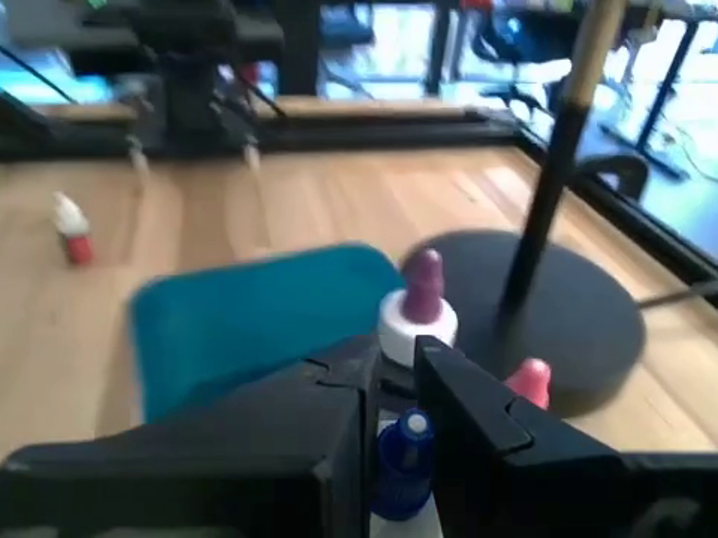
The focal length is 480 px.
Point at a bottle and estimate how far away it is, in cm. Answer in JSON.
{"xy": [71, 221], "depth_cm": 32.3}
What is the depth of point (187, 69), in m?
0.449
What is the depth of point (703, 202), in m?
2.409
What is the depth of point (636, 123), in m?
3.136
